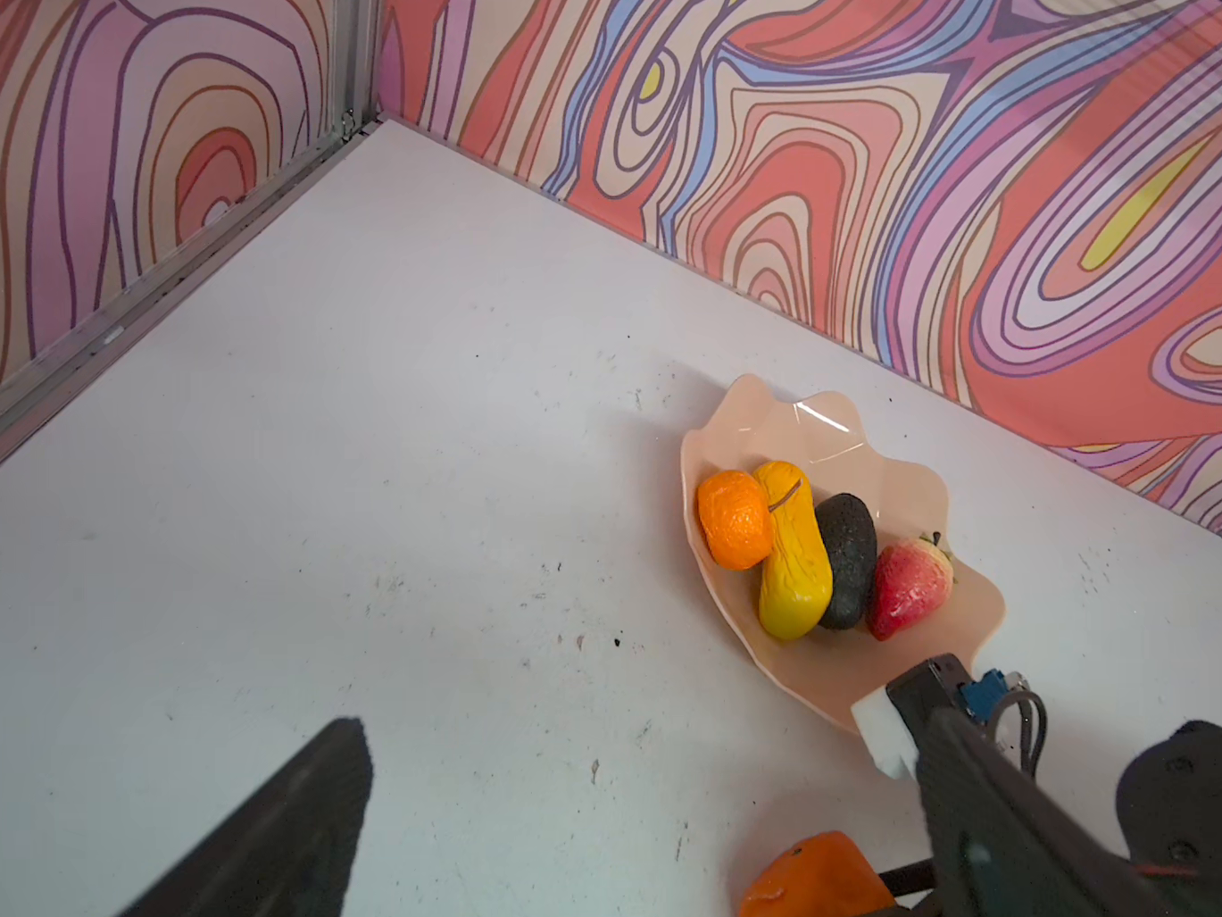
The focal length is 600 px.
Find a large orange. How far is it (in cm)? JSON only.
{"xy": [734, 514], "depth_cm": 37.3}
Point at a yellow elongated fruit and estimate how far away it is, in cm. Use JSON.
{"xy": [793, 570], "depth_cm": 38.1}
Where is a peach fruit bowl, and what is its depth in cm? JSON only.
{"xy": [829, 666], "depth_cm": 39.3}
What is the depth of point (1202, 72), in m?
0.512
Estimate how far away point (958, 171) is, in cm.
59.5
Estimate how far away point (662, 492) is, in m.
0.449
